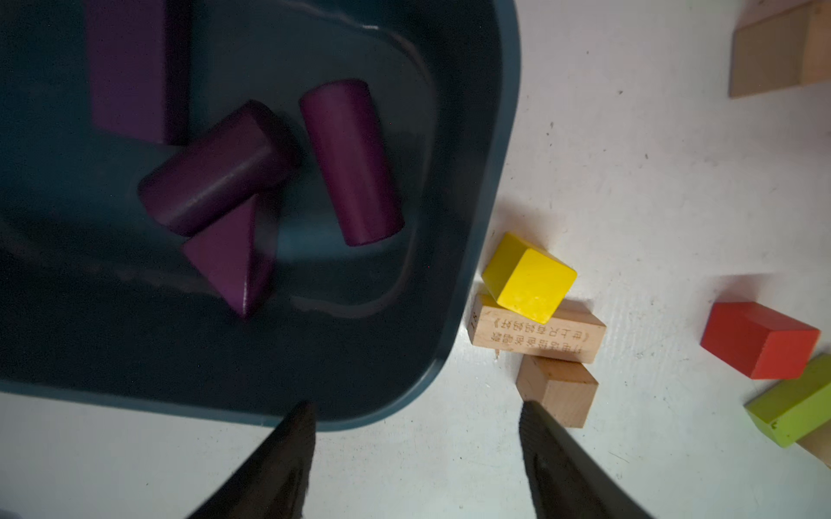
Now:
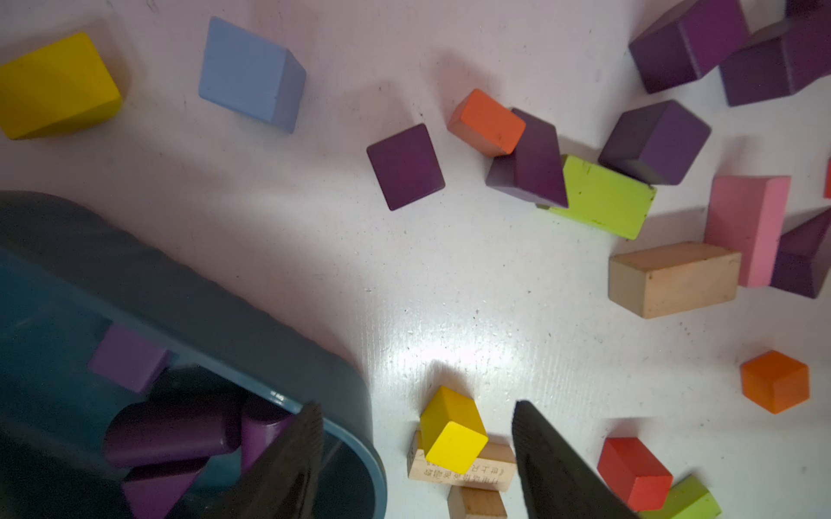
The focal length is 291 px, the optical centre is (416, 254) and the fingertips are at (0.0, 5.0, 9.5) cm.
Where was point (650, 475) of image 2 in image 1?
[789, 330]
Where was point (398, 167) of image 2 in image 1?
out of view
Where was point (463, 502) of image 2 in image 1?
[541, 370]
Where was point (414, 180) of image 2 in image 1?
out of view
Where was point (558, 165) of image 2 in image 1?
out of view
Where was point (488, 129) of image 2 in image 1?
out of view
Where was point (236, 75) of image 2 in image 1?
out of view
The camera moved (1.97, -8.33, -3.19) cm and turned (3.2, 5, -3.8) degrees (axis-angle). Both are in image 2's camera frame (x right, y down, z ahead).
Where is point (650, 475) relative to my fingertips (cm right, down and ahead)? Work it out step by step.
Same point in image 1: (789, 330)
Lens distortion: small, but non-square pixels can throw off triangulation
Depth ≈ 20.1 cm
Right of the camera ≈ 16.2 cm
Down from the camera ≈ 14.4 cm
From the fingertips = (right, down, depth) − fingertips = (16.2, 14.4, 20.1) − (0.0, 5.0, 9.5) = (16.2, 9.4, 10.6) cm
If I closed now, would that point be between the fingertips? no
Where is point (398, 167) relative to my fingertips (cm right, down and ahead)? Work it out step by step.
Same point in image 1: out of view, so can't triangulate
Depth ≈ 13.4 cm
Right of the camera ≈ -0.8 cm
Down from the camera ≈ -3.8 cm
From the fingertips = (right, down, depth) − fingertips = (-0.8, -3.8, 13.4) − (0.0, 5.0, 9.5) = (-0.8, -8.8, 3.9) cm
If I closed now, would that point be between the fingertips? no
